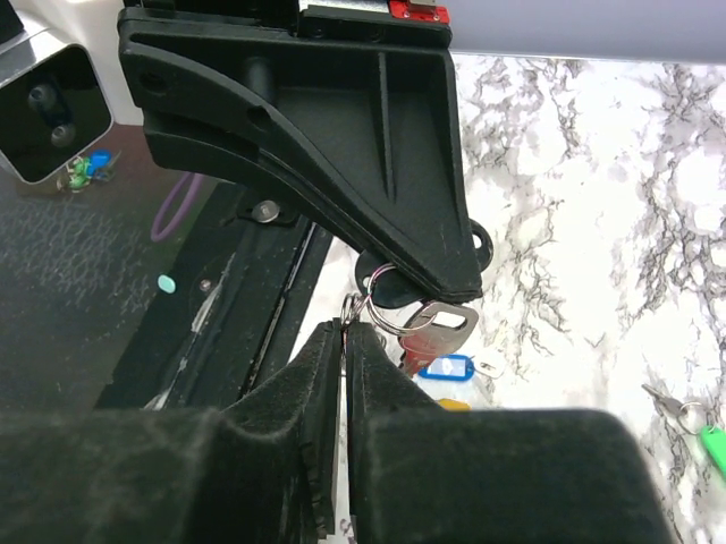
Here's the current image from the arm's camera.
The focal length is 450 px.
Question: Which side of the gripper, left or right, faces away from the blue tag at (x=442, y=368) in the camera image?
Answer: left

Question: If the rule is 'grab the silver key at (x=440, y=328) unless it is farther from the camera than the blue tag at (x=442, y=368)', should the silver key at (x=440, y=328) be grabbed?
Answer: yes

